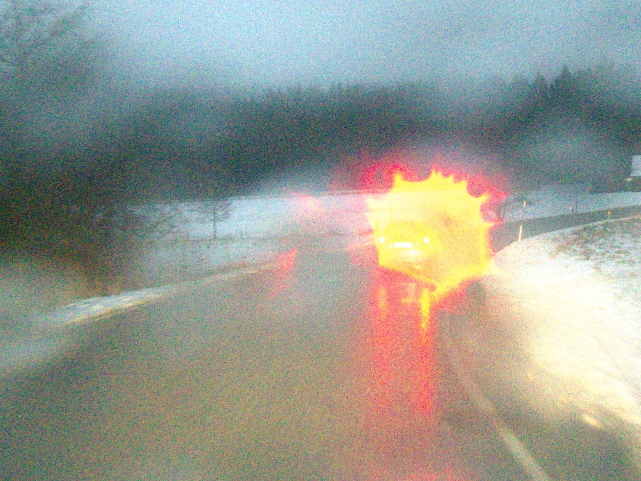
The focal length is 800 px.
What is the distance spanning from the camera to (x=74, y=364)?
8862 millimetres

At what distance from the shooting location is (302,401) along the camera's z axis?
6908 mm

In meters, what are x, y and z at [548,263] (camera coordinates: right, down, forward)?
(7.60, 0.74, 26.50)

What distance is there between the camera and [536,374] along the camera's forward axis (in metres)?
8.56

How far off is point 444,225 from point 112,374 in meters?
15.2

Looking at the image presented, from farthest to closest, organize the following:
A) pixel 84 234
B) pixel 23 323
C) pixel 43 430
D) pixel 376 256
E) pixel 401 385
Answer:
1. pixel 376 256
2. pixel 84 234
3. pixel 23 323
4. pixel 401 385
5. pixel 43 430

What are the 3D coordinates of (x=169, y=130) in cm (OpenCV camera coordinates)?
(-426, -295, 2294)

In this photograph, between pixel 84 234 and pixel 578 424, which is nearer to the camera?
pixel 578 424

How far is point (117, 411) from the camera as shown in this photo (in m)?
6.65

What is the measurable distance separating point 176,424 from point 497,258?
2539 centimetres

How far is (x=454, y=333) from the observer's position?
11.3 meters

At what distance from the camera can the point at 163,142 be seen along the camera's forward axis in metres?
23.7

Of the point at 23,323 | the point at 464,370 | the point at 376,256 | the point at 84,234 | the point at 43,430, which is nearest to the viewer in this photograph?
the point at 43,430

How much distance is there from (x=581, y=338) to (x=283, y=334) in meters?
4.18

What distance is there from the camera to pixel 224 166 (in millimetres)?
23835

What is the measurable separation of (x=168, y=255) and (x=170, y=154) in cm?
295

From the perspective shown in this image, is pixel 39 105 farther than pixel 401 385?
Yes

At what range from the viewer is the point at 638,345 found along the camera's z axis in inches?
415

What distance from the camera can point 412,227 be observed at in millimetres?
22576

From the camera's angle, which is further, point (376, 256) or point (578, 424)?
point (376, 256)

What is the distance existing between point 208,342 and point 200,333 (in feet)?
2.90

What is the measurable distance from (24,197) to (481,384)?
49.8ft

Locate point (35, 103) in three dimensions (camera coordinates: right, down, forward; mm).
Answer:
(-7598, -3488, 21915)
